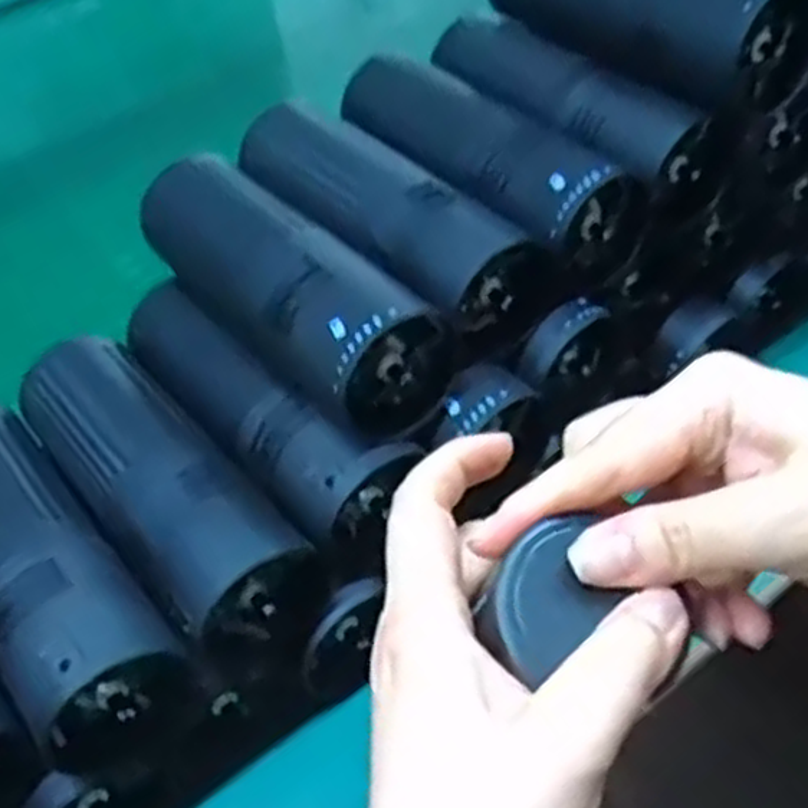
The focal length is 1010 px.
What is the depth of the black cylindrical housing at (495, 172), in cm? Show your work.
Opposite edges: (362, 65), (631, 246)
True span ~ 14.9 cm
Span in the image = sqrt((631 - 362)**2 + (246 - 65)**2) = 324 px
Depth = focal length * true span / span in the image = 1010 * 14.9 / 324 = 46.4 cm
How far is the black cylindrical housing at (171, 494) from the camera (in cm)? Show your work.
Opposite edges: (35, 363), (292, 636)
True span ~ 15.2 cm
Span in the image = sqrt((292 - 35)**2 + (636 - 363)**2) = 375 px
Depth = focal length * true span / span in the image = 1010 * 15.2 / 375 = 40.9 cm
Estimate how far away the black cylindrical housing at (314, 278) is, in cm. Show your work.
Opposite edges: (149, 186), (436, 404)
True span ~ 14.8 cm
Span in the image = sqrt((436 - 149)**2 + (404 - 186)**2) = 360 px
Depth = focal length * true span / span in the image = 1010 * 14.8 / 360 = 41.5 cm
